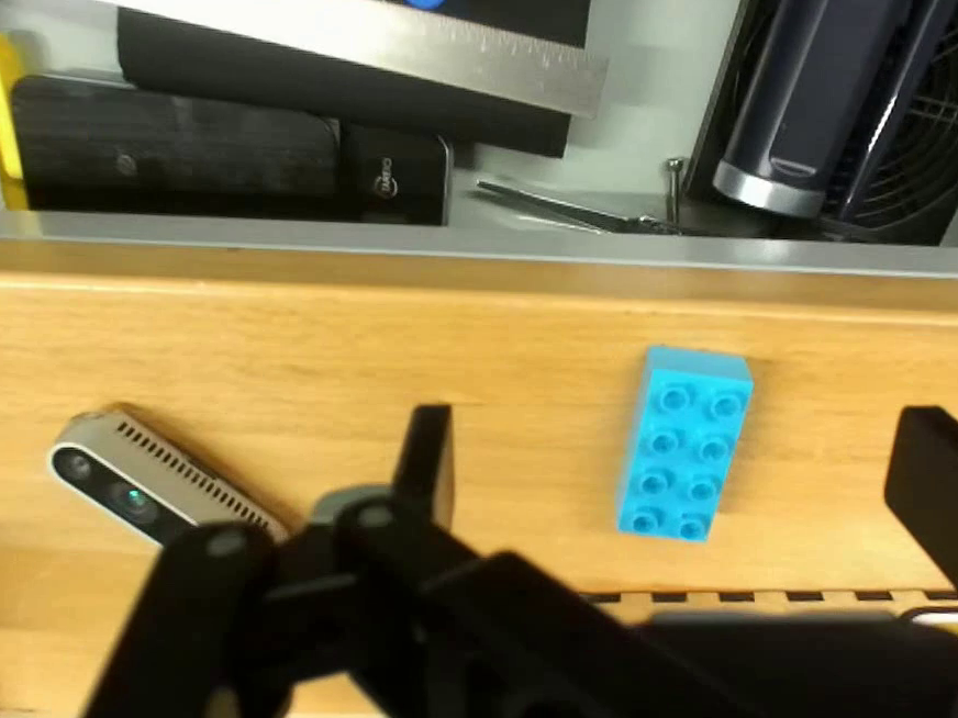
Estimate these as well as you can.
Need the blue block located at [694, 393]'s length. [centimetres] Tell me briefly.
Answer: About 6.6 centimetres, I think.
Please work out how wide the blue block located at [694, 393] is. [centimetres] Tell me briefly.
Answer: Around 3.3 centimetres, I'd say.
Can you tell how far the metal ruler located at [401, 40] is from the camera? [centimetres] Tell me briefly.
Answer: Somewhere near 32.9 centimetres.
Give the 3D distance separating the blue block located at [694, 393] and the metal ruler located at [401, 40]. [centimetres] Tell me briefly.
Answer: approx 19.5 centimetres
